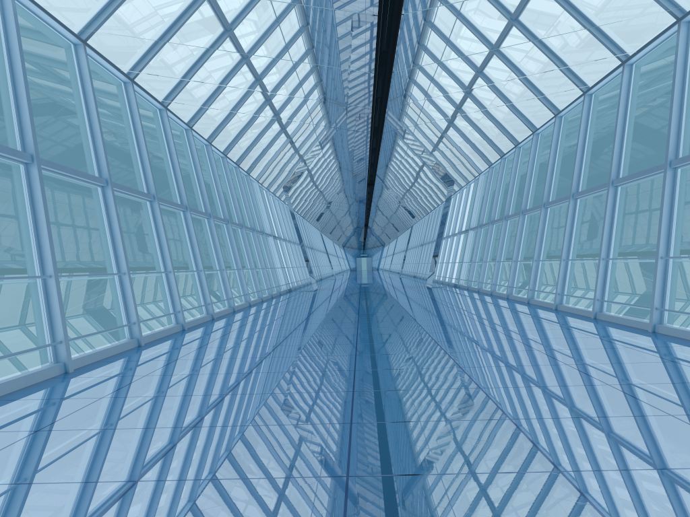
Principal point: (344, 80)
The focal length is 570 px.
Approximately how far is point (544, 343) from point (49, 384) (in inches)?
210

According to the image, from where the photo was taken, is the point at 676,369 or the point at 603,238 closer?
the point at 676,369

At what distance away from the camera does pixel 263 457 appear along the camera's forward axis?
3029mm

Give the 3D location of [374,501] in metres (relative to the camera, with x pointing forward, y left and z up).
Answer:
(2.42, -0.13, -1.79)

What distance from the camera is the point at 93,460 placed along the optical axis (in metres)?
3.07

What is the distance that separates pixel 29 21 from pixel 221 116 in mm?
35999

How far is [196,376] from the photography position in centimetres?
538

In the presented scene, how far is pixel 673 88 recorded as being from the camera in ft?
28.2

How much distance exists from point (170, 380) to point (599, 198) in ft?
93.0

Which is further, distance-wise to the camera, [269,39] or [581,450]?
[269,39]

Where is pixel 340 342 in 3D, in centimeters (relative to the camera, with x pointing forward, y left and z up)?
(748, 6, -343)

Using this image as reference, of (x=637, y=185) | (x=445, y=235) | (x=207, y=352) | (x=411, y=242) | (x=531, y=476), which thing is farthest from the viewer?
(x=411, y=242)

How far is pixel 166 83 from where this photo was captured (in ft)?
35.2

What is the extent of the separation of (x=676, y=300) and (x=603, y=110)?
10.8 metres

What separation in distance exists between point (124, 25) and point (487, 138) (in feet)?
34.7

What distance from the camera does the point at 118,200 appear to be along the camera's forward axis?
97.1 feet

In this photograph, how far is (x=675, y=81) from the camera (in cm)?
860

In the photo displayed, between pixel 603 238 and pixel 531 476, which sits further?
pixel 603 238

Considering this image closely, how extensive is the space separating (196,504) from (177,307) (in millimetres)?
7874

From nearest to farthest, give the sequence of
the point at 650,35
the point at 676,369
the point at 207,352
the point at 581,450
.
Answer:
the point at 581,450, the point at 676,369, the point at 207,352, the point at 650,35

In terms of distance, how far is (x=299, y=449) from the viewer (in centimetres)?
315

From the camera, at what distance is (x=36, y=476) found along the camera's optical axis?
284 cm

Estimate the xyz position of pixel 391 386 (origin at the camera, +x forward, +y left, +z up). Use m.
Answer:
(4.68, -0.38, -2.51)
